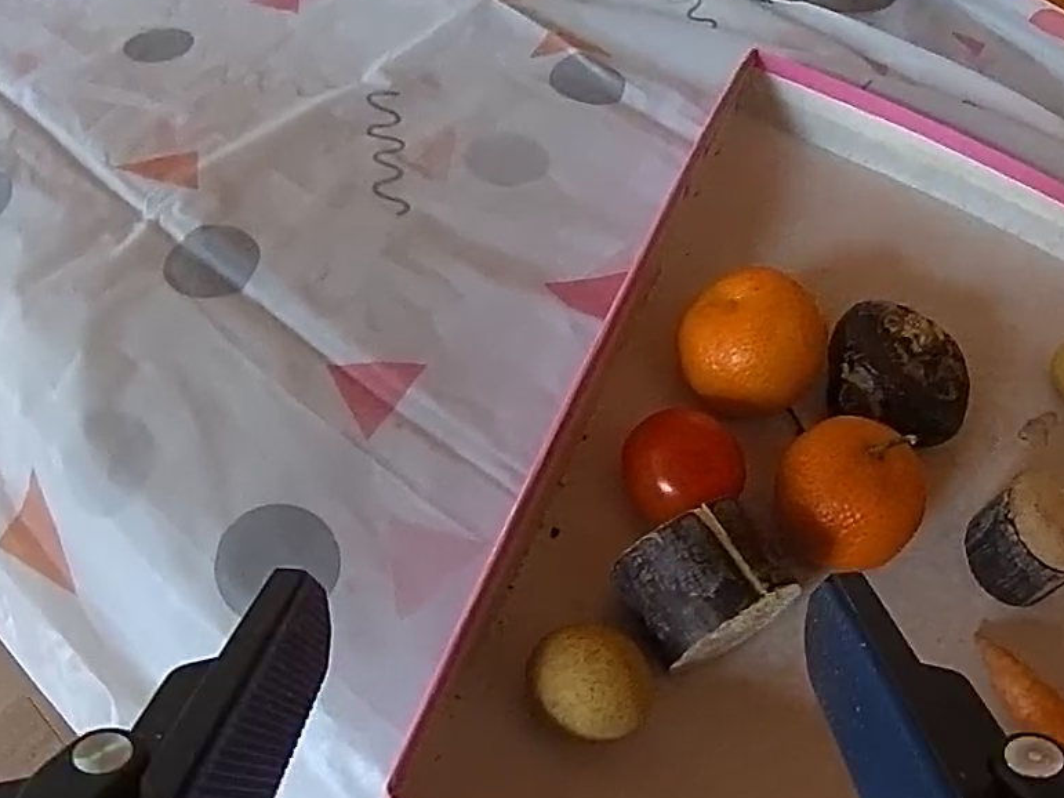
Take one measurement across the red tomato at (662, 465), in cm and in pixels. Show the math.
Actual size: about 2.9 cm
Edges: (622, 479), (737, 441)
Apparent size = sqrt((737 - 622)^2 + (479 - 441)^2) = 121 px
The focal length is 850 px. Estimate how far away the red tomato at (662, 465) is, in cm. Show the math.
Distance = focal length * actual size / apparent size = 850 * 2.9 / 121 = 20.4 cm
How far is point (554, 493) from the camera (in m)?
0.208
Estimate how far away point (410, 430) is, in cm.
21.7
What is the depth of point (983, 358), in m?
0.269
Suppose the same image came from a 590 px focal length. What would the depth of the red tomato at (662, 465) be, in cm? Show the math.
Distance = focal length * actual size / apparent size = 590 * 2.9 / 121 = 14.1 cm
